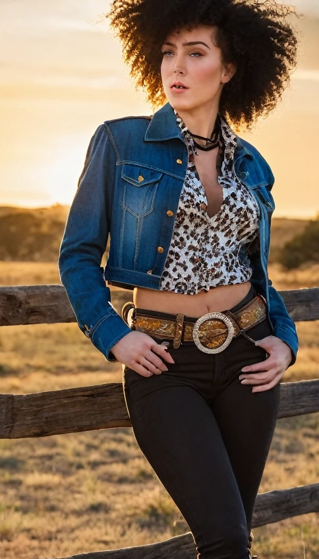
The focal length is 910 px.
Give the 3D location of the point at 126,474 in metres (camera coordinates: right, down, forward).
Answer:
(-0.29, 1.69, 7.80)

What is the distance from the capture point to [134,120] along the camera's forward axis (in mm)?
2817

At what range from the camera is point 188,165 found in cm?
276

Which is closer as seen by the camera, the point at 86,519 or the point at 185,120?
the point at 185,120

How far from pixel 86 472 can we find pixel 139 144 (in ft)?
18.0

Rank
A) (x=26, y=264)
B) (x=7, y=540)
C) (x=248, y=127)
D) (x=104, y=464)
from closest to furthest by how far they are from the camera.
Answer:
(x=248, y=127)
(x=7, y=540)
(x=104, y=464)
(x=26, y=264)

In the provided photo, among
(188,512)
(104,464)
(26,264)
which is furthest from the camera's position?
(26,264)

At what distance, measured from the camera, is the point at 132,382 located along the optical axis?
2620 millimetres

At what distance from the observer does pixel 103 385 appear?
355 cm

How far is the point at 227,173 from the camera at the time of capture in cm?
284

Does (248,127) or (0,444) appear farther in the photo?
(0,444)

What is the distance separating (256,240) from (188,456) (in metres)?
0.78

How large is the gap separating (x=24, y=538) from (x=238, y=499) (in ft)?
12.4

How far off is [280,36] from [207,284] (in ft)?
3.45

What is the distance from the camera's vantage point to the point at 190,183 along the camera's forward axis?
8.89ft

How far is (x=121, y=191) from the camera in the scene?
106 inches

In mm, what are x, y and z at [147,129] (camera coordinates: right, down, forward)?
(-37, -452, 2783)

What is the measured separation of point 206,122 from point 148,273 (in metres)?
0.55

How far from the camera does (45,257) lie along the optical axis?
2062 inches

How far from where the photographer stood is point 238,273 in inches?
108

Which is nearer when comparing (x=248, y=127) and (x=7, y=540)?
(x=248, y=127)

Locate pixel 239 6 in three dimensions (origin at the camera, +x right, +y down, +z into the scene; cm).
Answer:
(26, -88, 298)

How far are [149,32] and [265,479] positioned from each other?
5.12m
